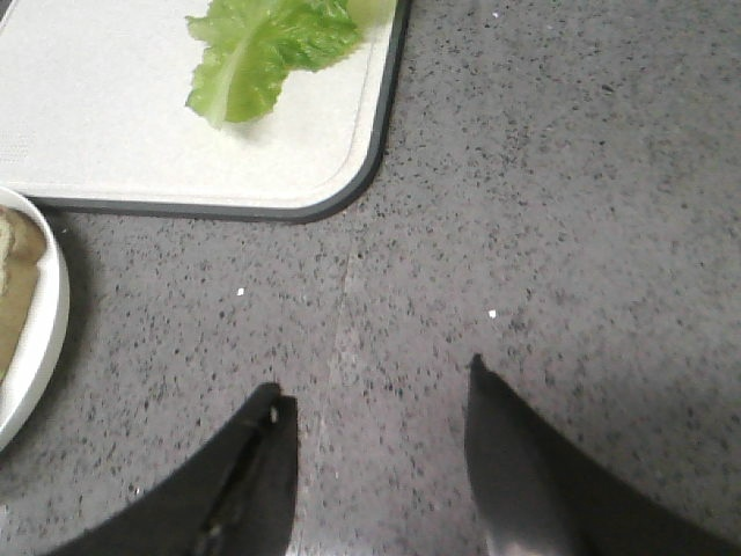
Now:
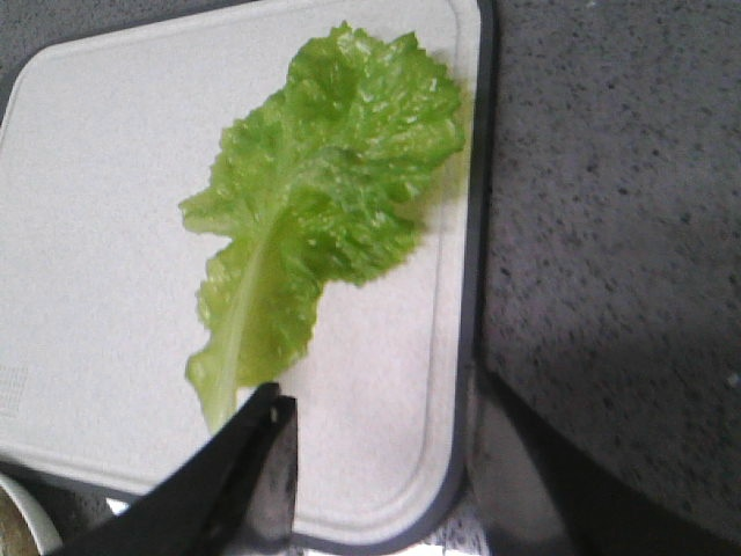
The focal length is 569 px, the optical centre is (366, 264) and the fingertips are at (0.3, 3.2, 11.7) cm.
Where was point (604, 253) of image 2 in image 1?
[472, 56]
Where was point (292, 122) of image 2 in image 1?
out of view
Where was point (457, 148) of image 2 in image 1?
out of view
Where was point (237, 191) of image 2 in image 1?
[231, 9]
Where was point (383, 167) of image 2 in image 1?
out of view
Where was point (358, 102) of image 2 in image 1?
out of view
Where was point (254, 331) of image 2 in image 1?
[237, 88]
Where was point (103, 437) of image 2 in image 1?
[102, 170]
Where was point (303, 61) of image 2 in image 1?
out of view
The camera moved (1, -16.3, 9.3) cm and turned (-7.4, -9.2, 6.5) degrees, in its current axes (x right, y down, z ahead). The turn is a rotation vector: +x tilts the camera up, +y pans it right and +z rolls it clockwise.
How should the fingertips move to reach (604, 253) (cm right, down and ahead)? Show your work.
Match in image 1: (472, 56)
Lens distortion: small
Without the rotation = (472, 56) rotated by (7.4, 9.2, -6.5) degrees = (548, -61)
Parallax in y = -61 - 253 = -314 px
Pixels from centre = -61 - 264 = -325 px
Depth = (focal length * move down - pixels from centre * move ahead) / parallax = (569 * (-16.3) - (-325) * 9.3) / (-314) = (-9274.7 - (-3022.5)) / (-314) = -6252.2 / (-314) = 19.9 cm
Right of the camera = (x - centre x) * depth / focal length = (604 - 366) * 19.9 / 569 = 8.3 cm
Down from the camera = (y - centre y) * depth / focal length = (253 - 264) * 19.9 / 569 = -0.4 cm
From the fingertips = (right, down, depth) - fingertips = (8.3, -0.4, 19.9) - (0.3, 3.2, 11.7) = (8.0, -3.6, 8.2) cm
Is that point where the fingertips would close? no
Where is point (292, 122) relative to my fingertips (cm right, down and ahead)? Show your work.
Match in image 1: out of view, so can't triangulate
Depth ≈ 24.9 cm
Right of the camera = (x - centre x) * depth / focal length = (292 - 366) * 24.9 / 569 = -3.2 cm
Down from the camera = (y - centre y) * depth / focal length = (122 - 264) * 24.9 / 569 = -6.2 cm
From the fingertips = (right, down, depth) - fingertips = (-3.2, -6.2, 24.9) - (0.3, 3.2, 11.7) = (-3.5, -9.4, 13.2) cm
Is that point where the fingertips would close? no
